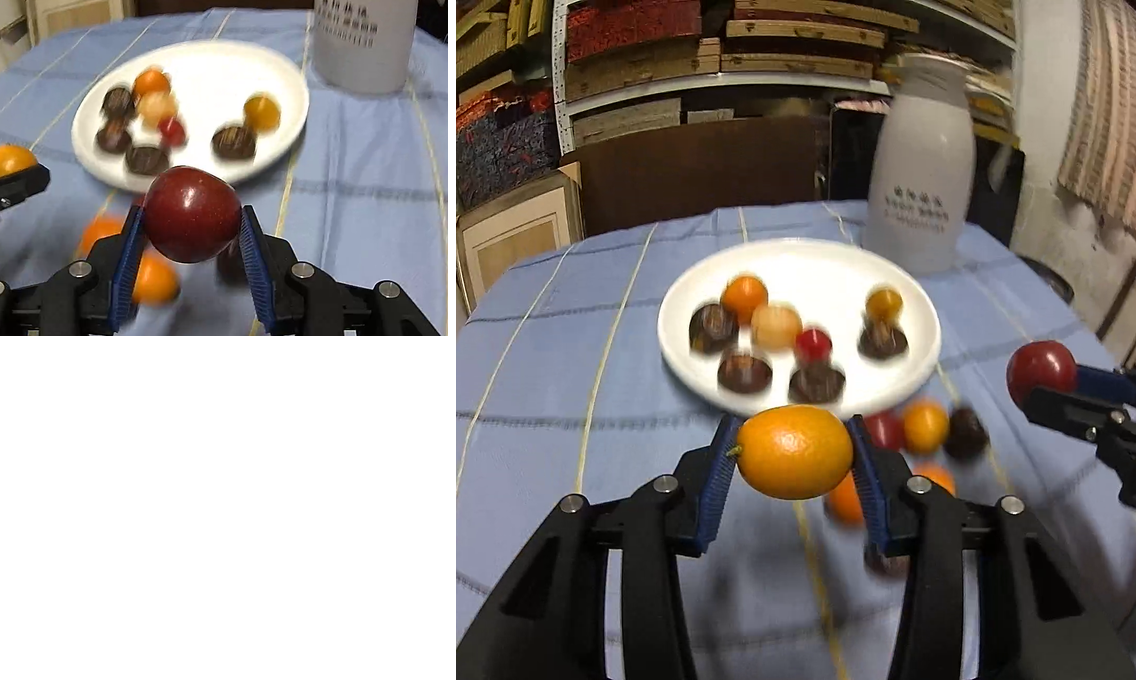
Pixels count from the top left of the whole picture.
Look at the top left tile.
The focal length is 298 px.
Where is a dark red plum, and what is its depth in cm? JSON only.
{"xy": [191, 219], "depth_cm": 10.2}
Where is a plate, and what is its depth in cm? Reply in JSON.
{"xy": [283, 80], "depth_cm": 33.2}
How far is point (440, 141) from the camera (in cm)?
24.6
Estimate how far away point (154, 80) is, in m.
0.332
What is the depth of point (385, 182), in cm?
23.2
